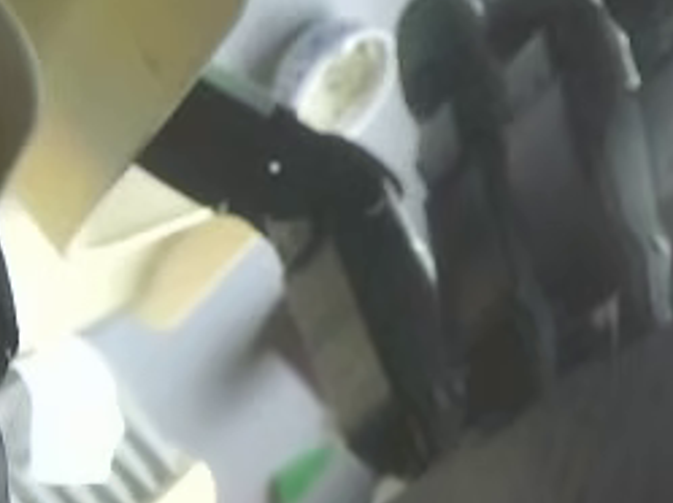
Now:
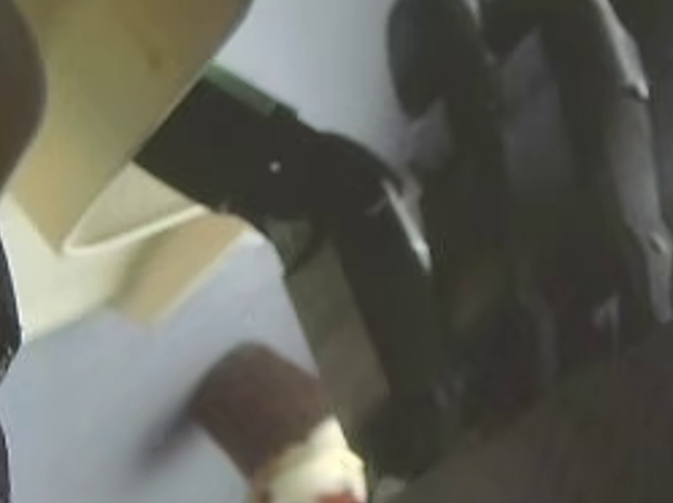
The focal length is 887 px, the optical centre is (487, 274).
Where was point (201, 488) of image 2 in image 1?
[277, 420]
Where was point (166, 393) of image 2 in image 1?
[238, 318]
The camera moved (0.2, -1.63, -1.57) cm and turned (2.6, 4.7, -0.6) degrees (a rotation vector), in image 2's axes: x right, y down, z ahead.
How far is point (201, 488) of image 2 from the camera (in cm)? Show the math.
Match in image 1: (277, 420)
Lens distortion: small
Corrected for the turn = (277, 420) rotated by (-2.6, -4.7, 0.6) degrees = (194, 463)
Disparity in y = 463 - 488 = -25 px
Pixels from centre = 463 - 274 = 189 px
Depth = (focal length * move down - pixels from centre * move ahead) / disparity = (887 * (-1.63) - 189 * (-1.57)) / (-25) = (-1445.81 - (-296.73)) / (-25) = -1149.08 / (-25) = 46.0 cm
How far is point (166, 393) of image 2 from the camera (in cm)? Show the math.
Match in image 1: (238, 318)
Lens distortion: small
Corrected for the turn = (238, 318) rotated by (-2.6, -4.7, 0.6) degrees = (156, 357)
Disparity in y = 357 - 393 = -36 px
Pixels from centre = 357 - 274 = 83 px
Depth = (focal length * move down - pixels from centre * move ahead) / disparity = (887 * (-1.63) - 83 * (-1.57)) / (-36) = (-1445.81 - (-130.31)) / (-36) = -1315.5 / (-36) = 36.5 cm
